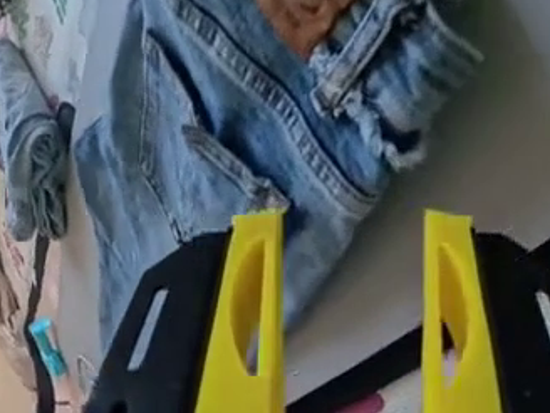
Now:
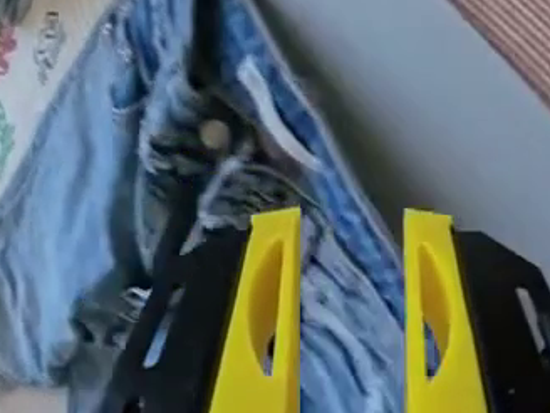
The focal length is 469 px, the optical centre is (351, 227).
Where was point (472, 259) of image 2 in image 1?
moved
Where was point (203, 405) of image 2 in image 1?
on the gripper
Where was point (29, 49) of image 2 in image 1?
out of view
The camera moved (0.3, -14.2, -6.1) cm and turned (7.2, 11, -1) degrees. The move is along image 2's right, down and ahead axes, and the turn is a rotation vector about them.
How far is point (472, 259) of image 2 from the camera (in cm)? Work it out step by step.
Same point in image 1: it moved, so can't triangulate
Depth ≈ 9.9 cm
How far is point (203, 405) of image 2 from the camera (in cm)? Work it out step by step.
Same point in image 1: it moves with the camera, so can't triangulate
Depth ≈ 7.1 cm
